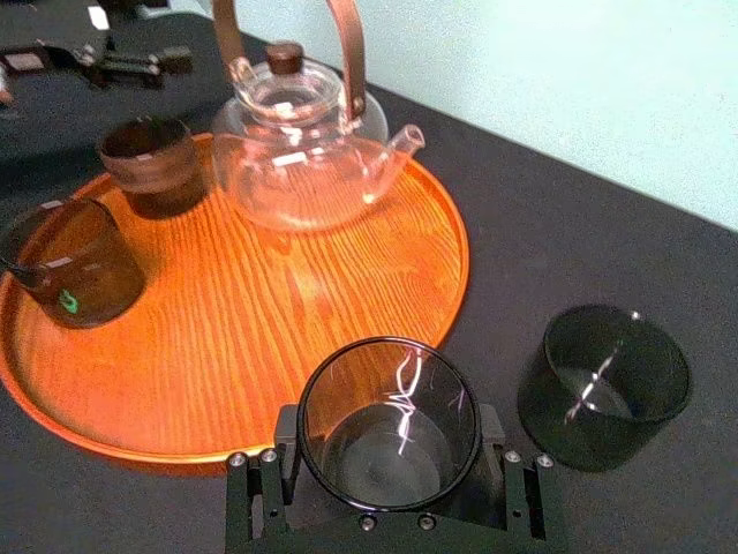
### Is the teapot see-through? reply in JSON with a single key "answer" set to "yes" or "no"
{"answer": "yes"}

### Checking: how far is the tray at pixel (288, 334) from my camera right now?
Maybe 29.2 cm.

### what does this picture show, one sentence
A gripper holds a tinted glass beside a round orange tray with a clear teapot and dark cups on it, with one more dark glass on the table.

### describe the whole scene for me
A gripper is holding a clear, dark-tinted glass over a dark tabletop, next to a round orange wood-grain tray. A transparent teapot with a brown handle and two dark cups sit on the tray, and another dark glass stands on the table to the right. A pale wall is behind the table, and some dark equipment is visible at the top left.

